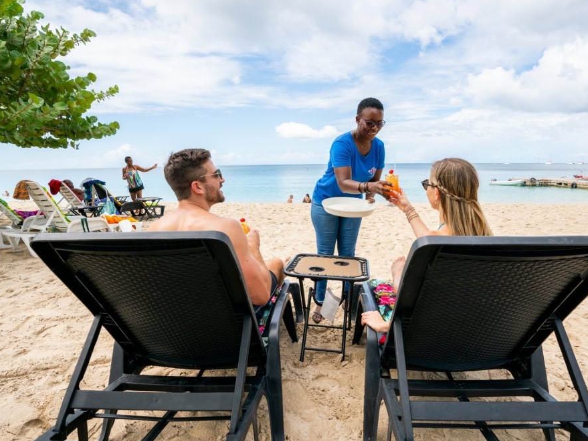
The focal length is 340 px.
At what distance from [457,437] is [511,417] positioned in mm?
721

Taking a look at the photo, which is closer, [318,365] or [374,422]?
[374,422]

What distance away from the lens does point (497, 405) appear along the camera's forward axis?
124cm

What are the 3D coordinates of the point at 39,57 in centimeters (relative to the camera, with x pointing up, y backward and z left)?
(194, -413, 300)

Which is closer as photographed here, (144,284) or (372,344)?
(144,284)

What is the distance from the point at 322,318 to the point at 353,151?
1.48m

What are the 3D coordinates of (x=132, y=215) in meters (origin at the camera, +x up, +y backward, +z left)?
(0.13, -9.50, 4.43)

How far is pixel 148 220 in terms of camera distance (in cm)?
917

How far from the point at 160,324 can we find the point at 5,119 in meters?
3.85

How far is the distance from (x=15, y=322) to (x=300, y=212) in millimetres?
7777

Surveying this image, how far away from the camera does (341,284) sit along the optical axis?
398 cm

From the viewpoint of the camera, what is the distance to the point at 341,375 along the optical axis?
2271mm

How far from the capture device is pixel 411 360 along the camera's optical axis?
1605mm

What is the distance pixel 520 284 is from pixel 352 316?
1852 millimetres

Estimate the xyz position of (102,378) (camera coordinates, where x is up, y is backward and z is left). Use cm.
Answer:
(-106, -231, 127)

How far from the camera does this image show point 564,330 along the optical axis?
1351mm

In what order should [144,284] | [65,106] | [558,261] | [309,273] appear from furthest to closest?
[65,106] > [309,273] > [144,284] > [558,261]

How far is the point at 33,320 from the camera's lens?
314 cm

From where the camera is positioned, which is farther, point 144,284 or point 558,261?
point 144,284

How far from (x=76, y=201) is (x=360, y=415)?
926 centimetres

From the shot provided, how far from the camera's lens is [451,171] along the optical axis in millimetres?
1782

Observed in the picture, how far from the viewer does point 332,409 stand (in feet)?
6.50

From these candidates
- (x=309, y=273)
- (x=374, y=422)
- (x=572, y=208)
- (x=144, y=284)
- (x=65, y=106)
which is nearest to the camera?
(x=144, y=284)
